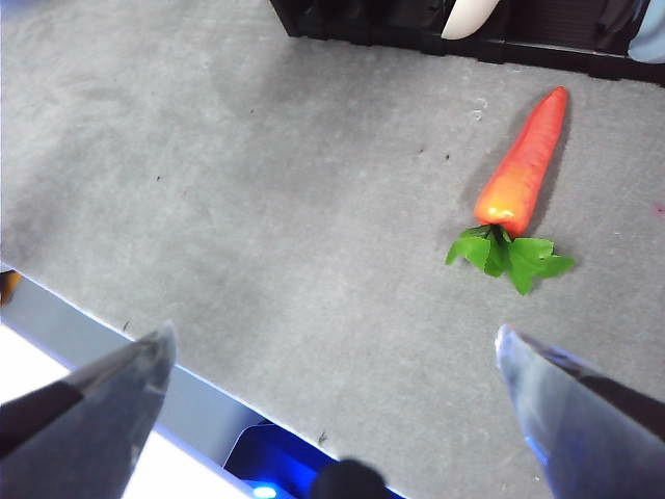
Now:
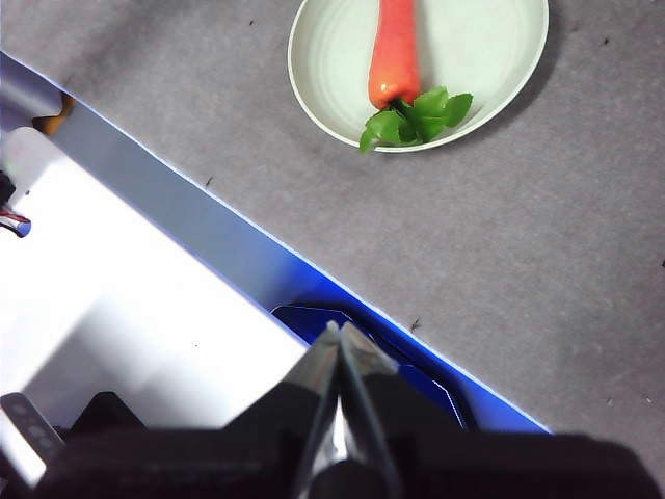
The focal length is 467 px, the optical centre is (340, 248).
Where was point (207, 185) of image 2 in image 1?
[124, 329]
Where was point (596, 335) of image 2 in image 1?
[481, 420]
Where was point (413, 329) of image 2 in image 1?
[320, 442]
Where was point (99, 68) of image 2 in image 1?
[26, 234]
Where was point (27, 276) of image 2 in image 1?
out of view
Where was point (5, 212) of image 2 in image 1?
out of view
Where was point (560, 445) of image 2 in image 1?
on the gripper
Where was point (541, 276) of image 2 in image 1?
[426, 370]
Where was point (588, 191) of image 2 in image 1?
[453, 286]
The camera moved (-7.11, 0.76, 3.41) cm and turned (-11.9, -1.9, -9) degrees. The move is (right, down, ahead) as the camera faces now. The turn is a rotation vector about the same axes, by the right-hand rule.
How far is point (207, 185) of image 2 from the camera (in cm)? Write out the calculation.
Same point in image 1: (124, 329)
Lens distortion: small
Without the rotation = (124, 329) rotated by (11.9, 1.9, 9) degrees = (142, 198)
Shift in x = 142 - 207 = -65 px
Pixels from centre = 142 - 340 = -198 px
Depth = (focal length · move right - pixels from centre · move ahead) / shift = (467 · (-7.11) - (-198) · 3.41) / (-65) = (-3320.37 - (-675.18)) / (-65) = -2645.19 / (-65) = 40.7 cm
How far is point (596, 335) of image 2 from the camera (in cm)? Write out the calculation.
Same point in image 1: (481, 420)
Lens distortion: small
Without the rotation = (481, 420) rotated by (11.9, 1.9, 9) degrees = (470, 337)
Shift in x = 470 - 596 = -126 px
Pixels from centre = 470 - 340 = 130 px
Depth = (focal length · move right - pixels from centre · move ahead) / shift = (467 · (-7.11) - 130 · 3.41) / (-126) = (-3320.37 - 443.3) / (-126) = -3763.67 / (-126) = 29.9 cm
